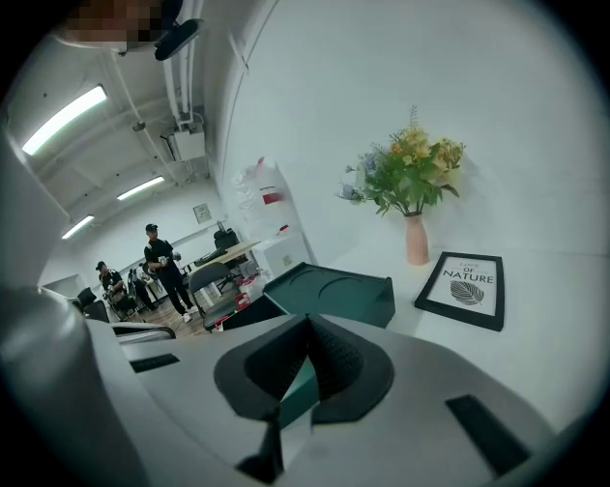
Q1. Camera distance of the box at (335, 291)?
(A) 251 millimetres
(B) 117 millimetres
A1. (A) 251 millimetres

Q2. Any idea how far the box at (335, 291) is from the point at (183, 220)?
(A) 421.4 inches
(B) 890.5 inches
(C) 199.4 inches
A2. (C) 199.4 inches

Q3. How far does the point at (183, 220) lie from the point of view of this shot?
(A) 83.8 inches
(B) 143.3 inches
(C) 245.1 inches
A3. (B) 143.3 inches

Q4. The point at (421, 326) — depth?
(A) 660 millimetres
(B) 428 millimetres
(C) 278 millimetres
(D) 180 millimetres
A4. (D) 180 millimetres

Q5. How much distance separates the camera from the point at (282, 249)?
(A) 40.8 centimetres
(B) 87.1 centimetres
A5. (B) 87.1 centimetres

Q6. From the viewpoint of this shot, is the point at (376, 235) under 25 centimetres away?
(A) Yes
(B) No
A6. (B) No

